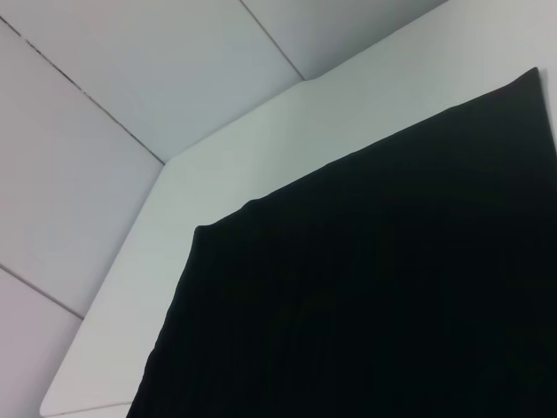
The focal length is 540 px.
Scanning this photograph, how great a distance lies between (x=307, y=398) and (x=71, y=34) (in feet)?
2.575

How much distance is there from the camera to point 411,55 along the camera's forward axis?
762 mm

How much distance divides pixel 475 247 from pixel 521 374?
124 mm

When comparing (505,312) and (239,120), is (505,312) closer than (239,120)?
Yes

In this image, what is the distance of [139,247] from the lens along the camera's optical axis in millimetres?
972

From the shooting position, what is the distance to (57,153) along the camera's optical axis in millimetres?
984

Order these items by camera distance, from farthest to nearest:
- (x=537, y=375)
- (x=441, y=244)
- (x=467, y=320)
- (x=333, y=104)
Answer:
(x=333, y=104), (x=441, y=244), (x=467, y=320), (x=537, y=375)

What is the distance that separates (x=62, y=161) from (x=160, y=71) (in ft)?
0.796

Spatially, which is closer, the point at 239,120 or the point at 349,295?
the point at 349,295

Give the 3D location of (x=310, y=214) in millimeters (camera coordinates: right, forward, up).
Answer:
(40, 664, -7)

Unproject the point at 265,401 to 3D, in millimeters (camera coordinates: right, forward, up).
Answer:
(-12, 512, -183)

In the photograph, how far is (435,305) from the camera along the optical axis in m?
0.449

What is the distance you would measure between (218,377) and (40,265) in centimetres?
47.3

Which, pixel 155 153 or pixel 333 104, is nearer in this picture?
pixel 333 104

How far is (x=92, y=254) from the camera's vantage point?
0.984 metres

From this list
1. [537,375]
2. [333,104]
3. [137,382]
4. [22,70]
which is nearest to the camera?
[537,375]

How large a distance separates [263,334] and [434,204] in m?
0.224

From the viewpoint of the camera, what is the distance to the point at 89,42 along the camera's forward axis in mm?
971

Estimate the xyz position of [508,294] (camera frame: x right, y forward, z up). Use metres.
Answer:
(0.176, 0.412, -0.065)

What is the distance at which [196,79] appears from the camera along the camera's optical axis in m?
0.997

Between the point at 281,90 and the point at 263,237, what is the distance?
382 millimetres

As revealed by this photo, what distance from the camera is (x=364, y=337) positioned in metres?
0.480

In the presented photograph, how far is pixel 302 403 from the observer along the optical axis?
18.90 inches
